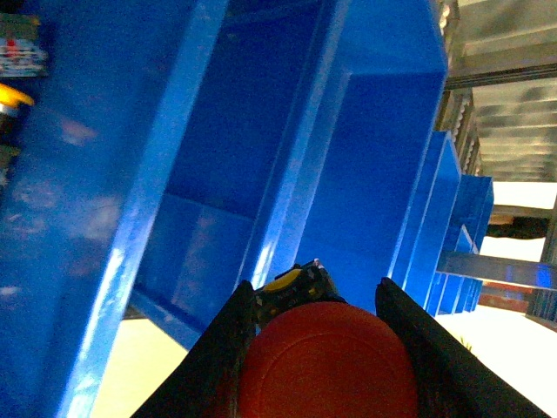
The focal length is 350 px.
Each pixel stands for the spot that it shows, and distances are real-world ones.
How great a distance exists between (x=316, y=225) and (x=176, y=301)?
1.140 ft

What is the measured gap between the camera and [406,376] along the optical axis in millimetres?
70

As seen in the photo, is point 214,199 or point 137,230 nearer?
point 137,230

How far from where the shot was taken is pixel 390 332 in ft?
0.247

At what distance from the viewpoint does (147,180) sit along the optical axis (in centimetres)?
16.7

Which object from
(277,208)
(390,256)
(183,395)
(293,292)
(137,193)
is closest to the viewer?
(183,395)

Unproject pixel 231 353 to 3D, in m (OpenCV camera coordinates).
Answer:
(-0.010, 0.029, 0.072)

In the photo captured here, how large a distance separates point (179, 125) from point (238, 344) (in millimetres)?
129

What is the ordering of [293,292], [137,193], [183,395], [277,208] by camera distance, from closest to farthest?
[183,395], [293,292], [137,193], [277,208]

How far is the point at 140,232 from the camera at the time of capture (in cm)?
16.9

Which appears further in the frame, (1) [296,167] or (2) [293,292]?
(1) [296,167]

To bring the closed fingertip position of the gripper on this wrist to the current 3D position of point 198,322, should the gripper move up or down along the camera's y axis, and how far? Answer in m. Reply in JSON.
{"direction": "down", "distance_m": 0.072}

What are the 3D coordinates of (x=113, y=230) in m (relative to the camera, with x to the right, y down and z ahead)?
(-0.078, 0.008, 0.165)

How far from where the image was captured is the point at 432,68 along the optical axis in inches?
21.95

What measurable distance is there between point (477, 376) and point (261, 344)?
0.041 m

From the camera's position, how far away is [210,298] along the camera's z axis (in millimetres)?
292

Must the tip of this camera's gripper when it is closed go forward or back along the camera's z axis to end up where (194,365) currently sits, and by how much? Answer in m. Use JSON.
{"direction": "back", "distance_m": 0.034}

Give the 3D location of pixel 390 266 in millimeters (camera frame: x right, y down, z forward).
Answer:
(176, 82, 543)

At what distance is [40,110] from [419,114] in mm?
520

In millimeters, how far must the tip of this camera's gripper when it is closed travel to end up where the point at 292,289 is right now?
6

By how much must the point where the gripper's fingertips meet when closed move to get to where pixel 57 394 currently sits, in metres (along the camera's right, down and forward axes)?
(-0.114, 0.065, 0.063)

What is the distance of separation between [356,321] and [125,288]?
0.439 ft

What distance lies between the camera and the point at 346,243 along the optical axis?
0.587m

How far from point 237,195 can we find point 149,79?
13.0 cm

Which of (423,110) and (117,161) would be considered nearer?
(117,161)

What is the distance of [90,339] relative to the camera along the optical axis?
0.536 ft

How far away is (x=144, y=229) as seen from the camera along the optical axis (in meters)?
0.171
